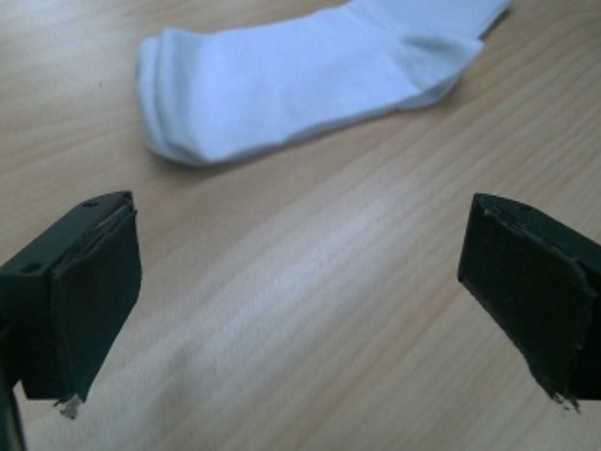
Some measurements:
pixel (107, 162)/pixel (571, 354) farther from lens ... pixel (107, 162)
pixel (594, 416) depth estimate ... 15.5cm
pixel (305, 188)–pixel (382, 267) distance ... 4.9cm
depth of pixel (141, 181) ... 17.5cm
